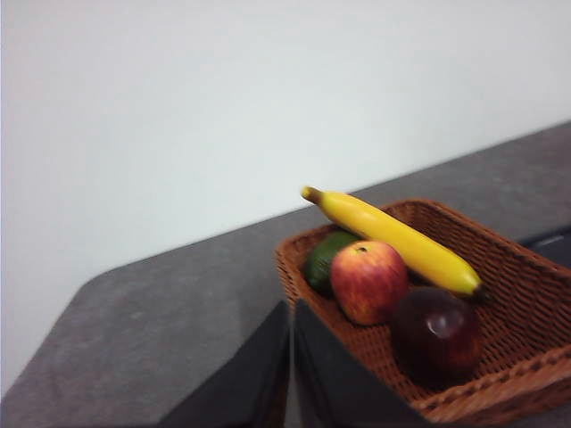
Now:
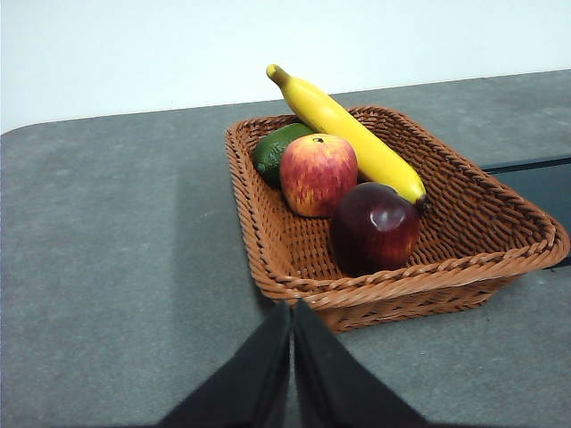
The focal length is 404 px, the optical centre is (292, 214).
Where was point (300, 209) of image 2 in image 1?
[358, 319]
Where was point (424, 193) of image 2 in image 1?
[479, 281]
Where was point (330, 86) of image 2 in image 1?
[364, 178]
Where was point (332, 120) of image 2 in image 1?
[371, 224]
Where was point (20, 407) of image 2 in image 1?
out of view
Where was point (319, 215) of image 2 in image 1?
[379, 322]
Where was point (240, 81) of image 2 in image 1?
[280, 195]
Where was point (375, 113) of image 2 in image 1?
[411, 206]
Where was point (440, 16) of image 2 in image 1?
[453, 98]
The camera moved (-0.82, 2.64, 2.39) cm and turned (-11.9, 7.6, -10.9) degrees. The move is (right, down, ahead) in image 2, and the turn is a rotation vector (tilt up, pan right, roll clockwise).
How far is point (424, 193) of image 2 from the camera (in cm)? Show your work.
Same point in image 1: (479, 281)
Lens distortion: small
With the camera's turn undone = (479, 281) rotated by (11.9, -7.6, 10.9) degrees = (408, 223)
Disparity in y = 223 - 193 = 30 px
Pixels from centre = 223 - 214 = 9 px
Depth = (focal length · move down - pixels from centre · move ahead) / disparity = (404 · 2.64 - 9 · 2.39) / 30 = (1066.56 - 21.51) / 30 = 1045.05 / 30 = 34.8 cm
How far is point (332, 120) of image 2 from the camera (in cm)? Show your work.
Same point in image 1: (371, 224)
Lens distortion: small
With the camera's turn undone = (371, 224) rotated by (11.9, -7.6, 10.9) degrees = (322, 150)
Disparity in y = 150 - 120 = 30 px
Pixels from centre = 150 - 214 = -64 px
Depth = (focal length · move down - pixels from centre · move ahead) / disparity = (404 · 2.64 - (-64) · 2.39) / 30 = (1066.56 - (-152.96)) / 30 = 1219.52 / 30 = 40.7 cm
